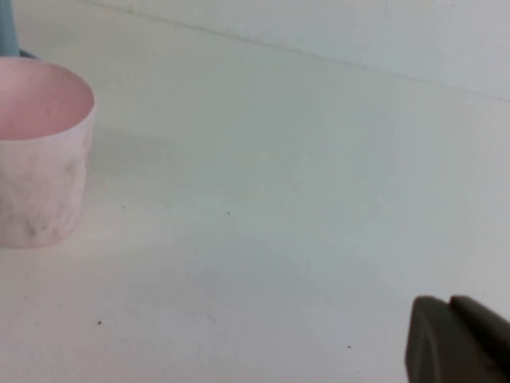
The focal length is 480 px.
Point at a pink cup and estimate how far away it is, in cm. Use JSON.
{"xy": [41, 159], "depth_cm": 23.3}
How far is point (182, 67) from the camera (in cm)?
48.2
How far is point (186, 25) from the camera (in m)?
0.55
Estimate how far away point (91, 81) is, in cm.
42.8
